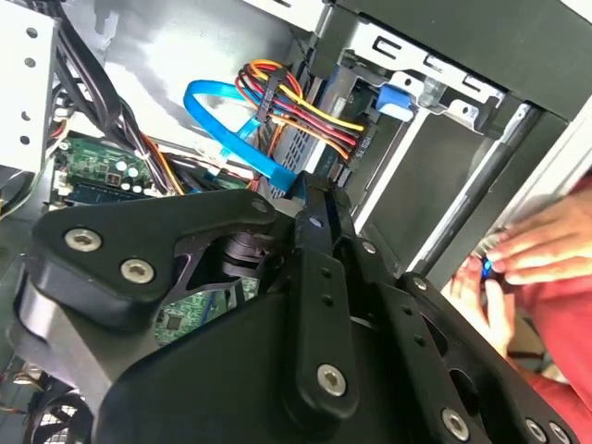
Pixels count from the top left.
viewer distance to point column 104, row 329 = 7 cm
d(point column 452, row 234, point column 104, row 329) = 18 cm
farther from viewpoint point column 558, row 159 vs point column 367, row 48 = point column 558, row 159
closest to lens, point column 22, row 240 or point column 452, row 234 = point column 452, row 234
estimated depth of point column 31, row 66 = 13 cm
camera-to-point column 570, row 405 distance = 59 cm
